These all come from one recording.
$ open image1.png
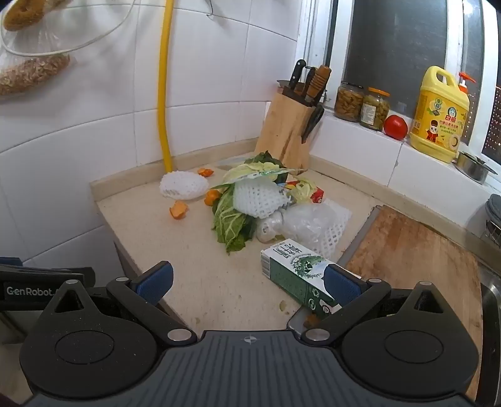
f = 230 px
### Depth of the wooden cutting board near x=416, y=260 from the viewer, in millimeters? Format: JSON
{"value_mm": 327}

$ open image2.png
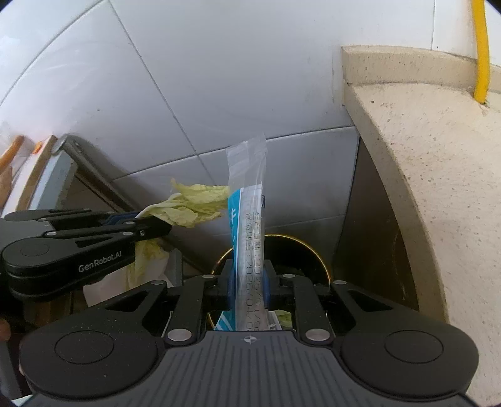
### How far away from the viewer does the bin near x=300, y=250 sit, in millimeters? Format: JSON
{"value_mm": 432}

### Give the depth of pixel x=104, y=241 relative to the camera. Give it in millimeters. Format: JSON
{"value_mm": 115}

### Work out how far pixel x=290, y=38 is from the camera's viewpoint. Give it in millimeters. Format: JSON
{"value_mm": 183}

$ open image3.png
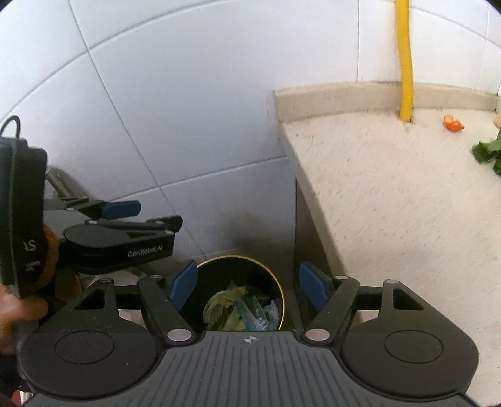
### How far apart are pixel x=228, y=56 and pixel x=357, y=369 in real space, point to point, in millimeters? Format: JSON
{"value_mm": 282}

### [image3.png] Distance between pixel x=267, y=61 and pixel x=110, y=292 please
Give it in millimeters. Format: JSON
{"value_mm": 269}

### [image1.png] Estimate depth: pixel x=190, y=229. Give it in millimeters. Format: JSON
{"value_mm": 388}

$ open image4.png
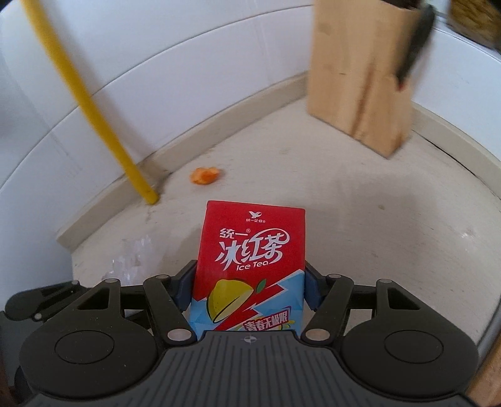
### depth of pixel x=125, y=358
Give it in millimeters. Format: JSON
{"value_mm": 45}

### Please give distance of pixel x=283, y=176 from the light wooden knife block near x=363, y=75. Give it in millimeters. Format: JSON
{"value_mm": 153}

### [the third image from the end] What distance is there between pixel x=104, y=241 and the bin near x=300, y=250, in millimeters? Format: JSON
{"value_mm": 368}

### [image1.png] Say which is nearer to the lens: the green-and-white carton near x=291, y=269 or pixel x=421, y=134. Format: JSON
{"value": "green-and-white carton near x=291, y=269"}

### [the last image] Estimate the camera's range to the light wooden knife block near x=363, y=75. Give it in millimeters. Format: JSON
{"value_mm": 202}

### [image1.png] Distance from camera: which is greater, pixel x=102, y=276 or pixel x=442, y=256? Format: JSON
{"value": "pixel x=102, y=276"}

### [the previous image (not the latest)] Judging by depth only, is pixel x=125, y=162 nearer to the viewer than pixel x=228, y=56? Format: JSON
{"value": false}

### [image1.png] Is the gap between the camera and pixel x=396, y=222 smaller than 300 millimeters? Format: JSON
{"value": false}

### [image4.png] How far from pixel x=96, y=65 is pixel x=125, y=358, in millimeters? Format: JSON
{"value_mm": 296}

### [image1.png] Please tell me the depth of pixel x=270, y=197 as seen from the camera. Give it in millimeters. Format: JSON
{"value_mm": 363}

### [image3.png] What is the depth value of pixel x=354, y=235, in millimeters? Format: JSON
{"value_mm": 170}

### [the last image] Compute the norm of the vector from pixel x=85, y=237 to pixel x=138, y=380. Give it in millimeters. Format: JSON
{"value_mm": 363}

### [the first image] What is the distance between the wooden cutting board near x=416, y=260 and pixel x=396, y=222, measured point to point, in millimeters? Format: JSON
{"value_mm": 116}

